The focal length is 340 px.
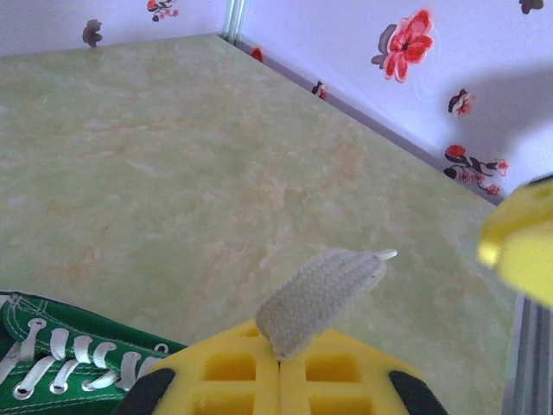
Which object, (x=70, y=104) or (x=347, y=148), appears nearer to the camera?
(x=70, y=104)

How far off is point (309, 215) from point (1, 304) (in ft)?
0.97

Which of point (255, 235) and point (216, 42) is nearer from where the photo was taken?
point (255, 235)

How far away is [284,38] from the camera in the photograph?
71.0 cm

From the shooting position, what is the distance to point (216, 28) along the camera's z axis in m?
0.74

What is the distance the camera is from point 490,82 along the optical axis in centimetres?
53.9

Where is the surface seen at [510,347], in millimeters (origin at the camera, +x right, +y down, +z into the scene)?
(245, 148, 353)

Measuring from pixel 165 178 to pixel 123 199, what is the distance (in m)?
0.06

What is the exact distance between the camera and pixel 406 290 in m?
0.37

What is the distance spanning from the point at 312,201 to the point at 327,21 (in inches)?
16.31

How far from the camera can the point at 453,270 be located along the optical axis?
412mm

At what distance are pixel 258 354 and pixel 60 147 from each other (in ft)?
1.28

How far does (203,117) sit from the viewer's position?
0.49 meters

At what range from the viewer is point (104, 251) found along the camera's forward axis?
297mm

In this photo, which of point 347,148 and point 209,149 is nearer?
point 209,149

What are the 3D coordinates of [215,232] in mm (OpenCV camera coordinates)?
(-63, 26, 349)

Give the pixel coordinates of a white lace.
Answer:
(321, 293)

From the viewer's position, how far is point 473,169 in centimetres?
60.8
